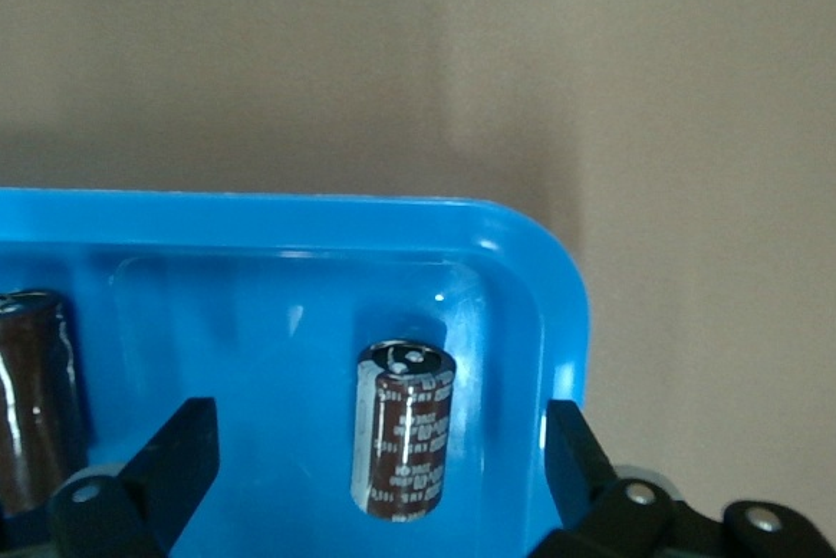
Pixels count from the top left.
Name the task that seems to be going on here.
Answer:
Picking a capacitor from a tray
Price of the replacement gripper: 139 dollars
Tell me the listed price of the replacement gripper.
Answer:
The replacement gripper is listed at 139 dollars.
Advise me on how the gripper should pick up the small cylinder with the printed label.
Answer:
Close the jaws gently around the sides of its body and lift it straight up without squeezing hard.
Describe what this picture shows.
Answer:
Two black gripper fingers reach over a blue tray holding two dark brown cylindrical components, set on a plain beige surface.
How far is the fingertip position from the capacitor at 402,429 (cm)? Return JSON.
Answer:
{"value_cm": 1.0}
